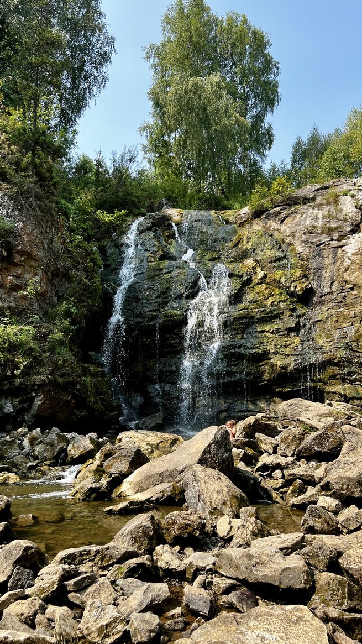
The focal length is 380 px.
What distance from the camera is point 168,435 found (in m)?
12.4

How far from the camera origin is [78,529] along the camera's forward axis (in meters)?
5.88

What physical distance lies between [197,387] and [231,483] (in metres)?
11.3

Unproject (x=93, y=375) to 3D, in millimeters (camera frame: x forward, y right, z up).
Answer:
(15301, -3506, -2139)

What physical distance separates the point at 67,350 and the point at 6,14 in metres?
22.4

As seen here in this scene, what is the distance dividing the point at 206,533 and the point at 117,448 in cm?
491

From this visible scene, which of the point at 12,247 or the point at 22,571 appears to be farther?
the point at 12,247

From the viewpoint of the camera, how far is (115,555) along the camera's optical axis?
172 inches

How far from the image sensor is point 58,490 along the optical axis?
835 centimetres

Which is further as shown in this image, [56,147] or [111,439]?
[56,147]

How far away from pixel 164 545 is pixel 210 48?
36961 mm

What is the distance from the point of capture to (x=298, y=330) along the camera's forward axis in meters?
17.9

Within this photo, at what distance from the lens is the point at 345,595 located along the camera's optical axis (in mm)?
3616

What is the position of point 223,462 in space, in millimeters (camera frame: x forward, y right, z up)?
(7445, 825, -2727)

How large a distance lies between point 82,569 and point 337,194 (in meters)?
21.8

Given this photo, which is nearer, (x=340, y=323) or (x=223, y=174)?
(x=340, y=323)

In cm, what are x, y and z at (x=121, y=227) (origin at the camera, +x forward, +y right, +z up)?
(2463, -379, 605)

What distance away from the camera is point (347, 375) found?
16.6 metres

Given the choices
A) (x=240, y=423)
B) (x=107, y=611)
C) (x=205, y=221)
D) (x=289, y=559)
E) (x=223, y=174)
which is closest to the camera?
(x=107, y=611)

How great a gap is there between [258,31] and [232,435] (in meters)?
35.3

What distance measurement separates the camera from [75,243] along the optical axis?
1806 centimetres

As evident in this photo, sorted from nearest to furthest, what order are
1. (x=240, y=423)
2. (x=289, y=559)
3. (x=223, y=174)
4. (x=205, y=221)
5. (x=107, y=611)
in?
(x=107, y=611) < (x=289, y=559) < (x=240, y=423) < (x=205, y=221) < (x=223, y=174)

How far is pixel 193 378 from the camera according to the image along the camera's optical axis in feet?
59.2
